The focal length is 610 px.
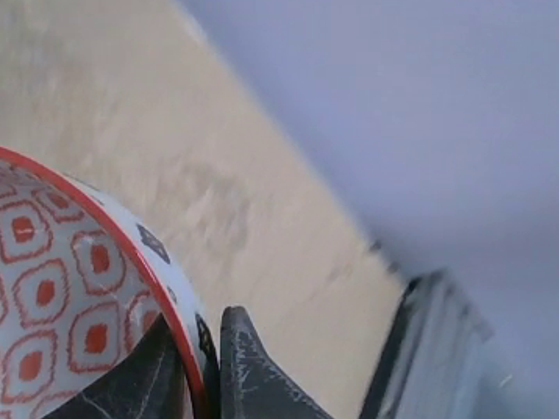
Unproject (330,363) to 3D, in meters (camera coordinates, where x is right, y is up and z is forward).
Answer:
(0.039, -0.119, 0.471)

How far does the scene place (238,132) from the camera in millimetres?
468

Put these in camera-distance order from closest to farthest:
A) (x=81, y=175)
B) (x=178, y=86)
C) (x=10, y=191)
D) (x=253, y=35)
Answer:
(x=10, y=191) < (x=81, y=175) < (x=178, y=86) < (x=253, y=35)

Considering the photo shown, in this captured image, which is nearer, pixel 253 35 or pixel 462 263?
pixel 253 35

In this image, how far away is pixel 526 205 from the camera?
0.513m

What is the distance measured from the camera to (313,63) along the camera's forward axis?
0.494 metres

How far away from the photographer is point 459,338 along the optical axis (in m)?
0.598

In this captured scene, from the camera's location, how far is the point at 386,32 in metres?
0.455

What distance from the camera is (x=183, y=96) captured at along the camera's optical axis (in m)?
0.438

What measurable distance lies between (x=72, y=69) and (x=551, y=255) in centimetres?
42.1

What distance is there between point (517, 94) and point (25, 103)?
0.338 m

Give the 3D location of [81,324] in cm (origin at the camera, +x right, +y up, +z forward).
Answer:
(-5.5, -3.2, 16.6)

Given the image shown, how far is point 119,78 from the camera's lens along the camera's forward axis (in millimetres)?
401

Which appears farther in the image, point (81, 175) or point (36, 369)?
point (81, 175)

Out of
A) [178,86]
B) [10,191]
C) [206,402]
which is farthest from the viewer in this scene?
[178,86]

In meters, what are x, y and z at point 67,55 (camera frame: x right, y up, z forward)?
(-0.134, 0.097, 0.377)

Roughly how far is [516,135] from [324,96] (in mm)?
152

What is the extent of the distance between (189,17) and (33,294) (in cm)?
34.4

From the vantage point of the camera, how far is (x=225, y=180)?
445 millimetres

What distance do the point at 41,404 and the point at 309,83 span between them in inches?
15.27

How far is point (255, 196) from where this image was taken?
462mm

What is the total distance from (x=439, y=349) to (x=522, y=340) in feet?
0.360

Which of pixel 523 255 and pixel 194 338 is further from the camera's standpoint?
pixel 523 255
